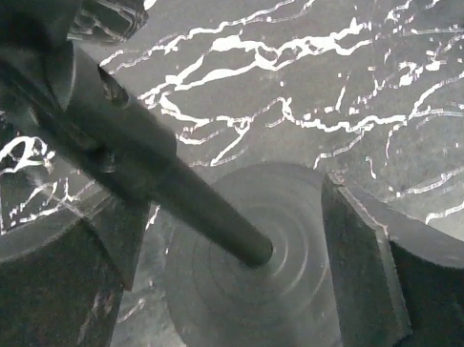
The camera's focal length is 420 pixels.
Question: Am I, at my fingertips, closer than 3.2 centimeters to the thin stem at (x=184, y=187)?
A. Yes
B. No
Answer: A.

